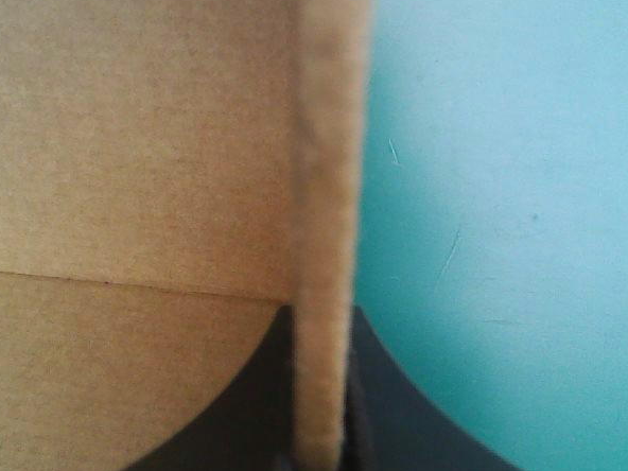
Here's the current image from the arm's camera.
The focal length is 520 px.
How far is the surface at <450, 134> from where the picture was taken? 251mm
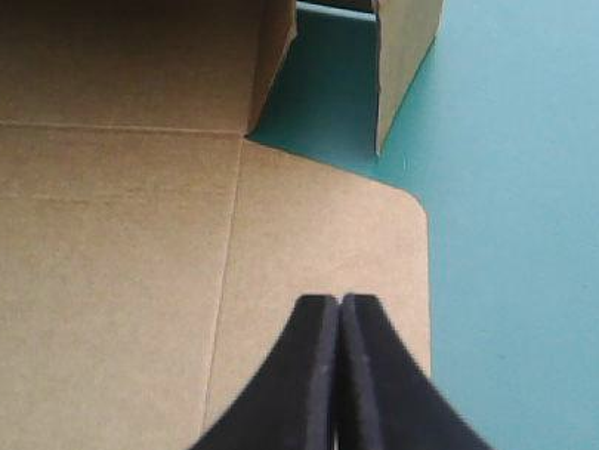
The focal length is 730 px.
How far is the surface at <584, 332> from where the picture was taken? 333mm
